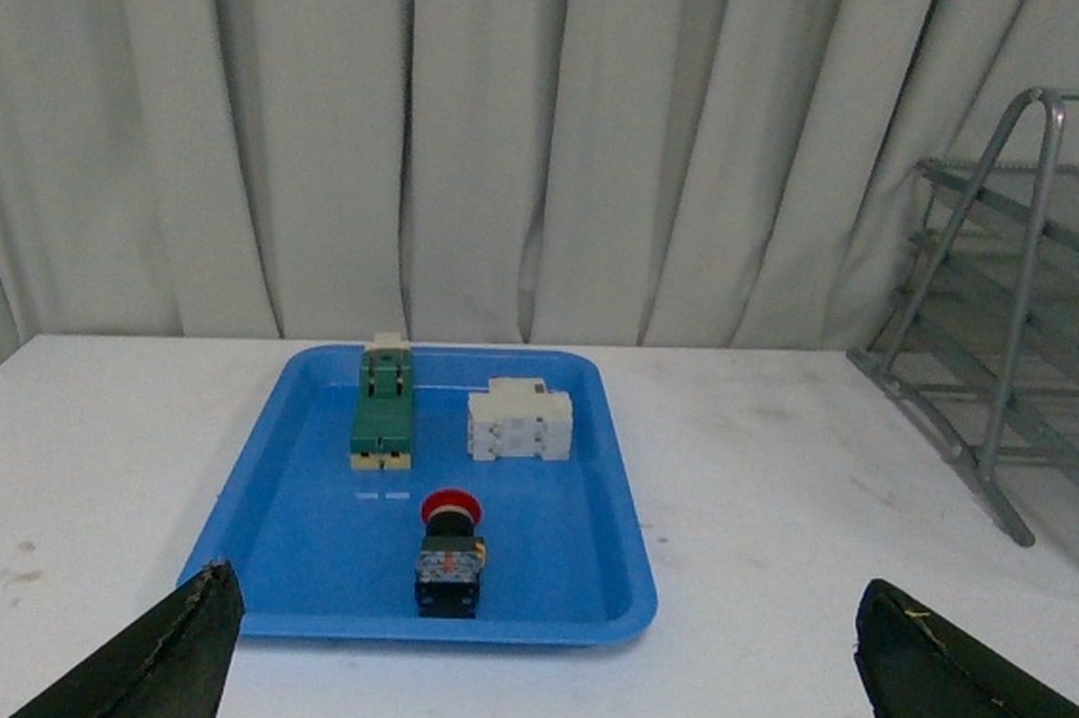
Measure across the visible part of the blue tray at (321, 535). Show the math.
True size: about 26.2 cm
Edge pixels: (225, 488), (631, 500)
Apparent size = sqrt((631 - 225)^2 + (500 - 488)^2) = 406 px
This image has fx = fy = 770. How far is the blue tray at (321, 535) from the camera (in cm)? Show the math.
Depth = focal length * true size / apparent size = 770 * 26.2 / 406 = 49.7 cm
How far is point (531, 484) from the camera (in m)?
0.56
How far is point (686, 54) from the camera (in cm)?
59.3
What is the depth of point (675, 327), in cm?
72.8
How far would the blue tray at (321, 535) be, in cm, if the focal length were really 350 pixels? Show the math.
Depth = focal length * true size / apparent size = 350 * 26.2 / 406 = 22.6 cm
